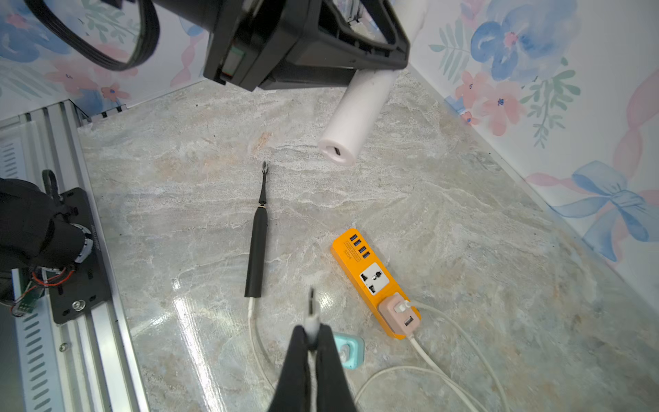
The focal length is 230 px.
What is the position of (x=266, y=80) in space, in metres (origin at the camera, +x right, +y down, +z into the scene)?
(-0.027, -0.065, 0.128)

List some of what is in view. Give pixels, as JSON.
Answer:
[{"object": "small charging port", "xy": [337, 152]}, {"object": "white charging plug", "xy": [312, 314]}]

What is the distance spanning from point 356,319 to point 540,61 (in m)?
0.501

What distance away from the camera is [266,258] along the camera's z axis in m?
0.380

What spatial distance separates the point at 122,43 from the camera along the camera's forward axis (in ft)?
1.469

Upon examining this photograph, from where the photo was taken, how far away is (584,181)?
0.402 metres

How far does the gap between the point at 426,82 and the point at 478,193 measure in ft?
0.933

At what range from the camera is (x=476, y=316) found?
1.201ft

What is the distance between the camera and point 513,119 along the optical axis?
0.453 m

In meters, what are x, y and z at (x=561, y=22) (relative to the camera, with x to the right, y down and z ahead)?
(0.374, -0.261, 0.351)

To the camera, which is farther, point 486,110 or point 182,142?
point 486,110

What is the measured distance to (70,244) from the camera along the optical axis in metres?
0.334

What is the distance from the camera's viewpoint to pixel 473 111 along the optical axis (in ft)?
1.672

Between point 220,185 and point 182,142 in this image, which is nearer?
point 220,185

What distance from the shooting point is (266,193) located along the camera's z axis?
1.385 ft

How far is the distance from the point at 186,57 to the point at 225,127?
8.33 inches

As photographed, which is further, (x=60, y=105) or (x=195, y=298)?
(x=60, y=105)

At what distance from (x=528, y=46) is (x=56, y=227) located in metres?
0.779
